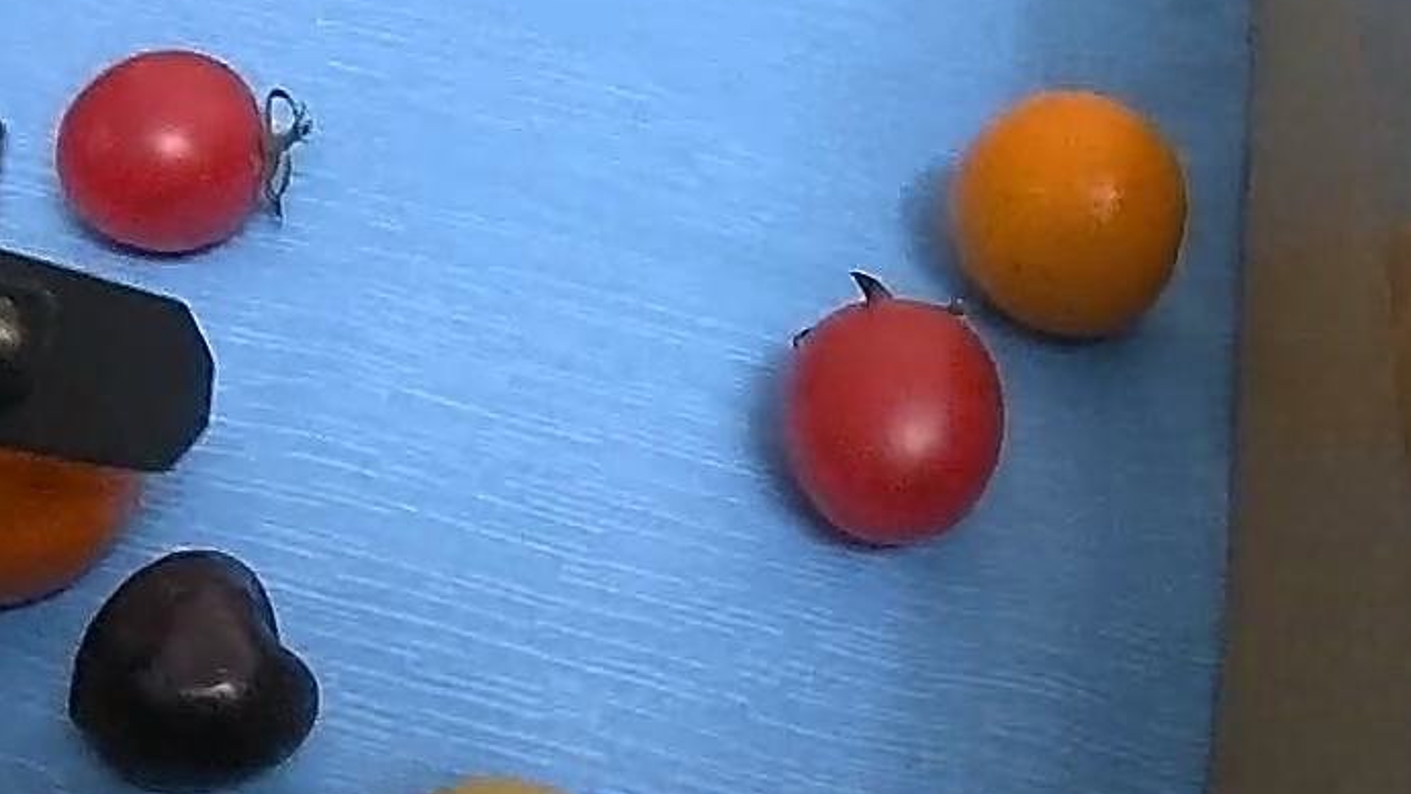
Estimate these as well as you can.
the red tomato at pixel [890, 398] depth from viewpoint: 0.194 metres
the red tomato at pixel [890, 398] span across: 0.030 metres
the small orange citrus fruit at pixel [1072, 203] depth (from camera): 0.216 metres
